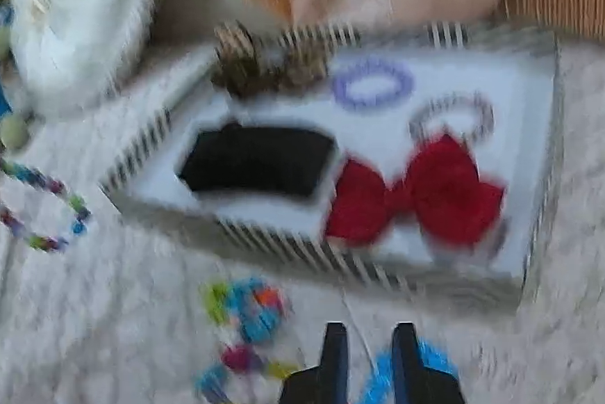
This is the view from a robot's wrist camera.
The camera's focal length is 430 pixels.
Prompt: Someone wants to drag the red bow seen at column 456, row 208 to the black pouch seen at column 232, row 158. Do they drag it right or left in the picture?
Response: Left.

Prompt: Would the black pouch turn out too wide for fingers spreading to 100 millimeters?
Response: No.

